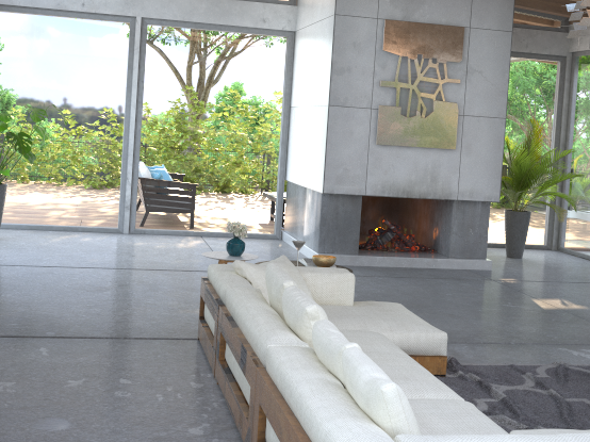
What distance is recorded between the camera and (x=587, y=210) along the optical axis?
482 inches

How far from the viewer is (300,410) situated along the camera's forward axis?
10.9 feet

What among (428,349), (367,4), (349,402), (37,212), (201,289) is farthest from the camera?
(37,212)

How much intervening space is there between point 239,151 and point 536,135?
385 centimetres

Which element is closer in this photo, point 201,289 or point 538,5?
point 201,289

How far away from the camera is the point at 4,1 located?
11.2 meters

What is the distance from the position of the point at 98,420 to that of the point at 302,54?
7548 mm

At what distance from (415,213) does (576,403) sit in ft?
21.5

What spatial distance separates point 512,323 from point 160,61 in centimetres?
606

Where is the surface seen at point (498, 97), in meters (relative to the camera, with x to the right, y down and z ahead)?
(2.27, -1.38, 10.39)

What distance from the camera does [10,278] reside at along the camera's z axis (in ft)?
27.0

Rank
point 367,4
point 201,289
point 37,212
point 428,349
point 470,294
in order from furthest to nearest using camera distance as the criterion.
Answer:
point 37,212 > point 367,4 > point 470,294 > point 201,289 > point 428,349

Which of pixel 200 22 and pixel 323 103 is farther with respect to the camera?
pixel 200 22

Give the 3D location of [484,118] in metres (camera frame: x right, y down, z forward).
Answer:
(2.10, -1.14, 10.38)

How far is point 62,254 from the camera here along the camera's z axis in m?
9.80

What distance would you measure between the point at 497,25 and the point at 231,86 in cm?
350

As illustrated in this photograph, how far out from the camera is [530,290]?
935 cm

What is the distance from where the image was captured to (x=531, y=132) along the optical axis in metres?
12.8

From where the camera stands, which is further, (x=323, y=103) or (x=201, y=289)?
(x=323, y=103)

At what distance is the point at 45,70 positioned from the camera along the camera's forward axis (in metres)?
11.5

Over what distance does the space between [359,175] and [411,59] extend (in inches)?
54.3

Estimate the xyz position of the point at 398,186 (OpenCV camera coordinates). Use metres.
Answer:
(1.14, -0.37, 10.27)

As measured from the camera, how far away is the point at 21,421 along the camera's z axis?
451 cm
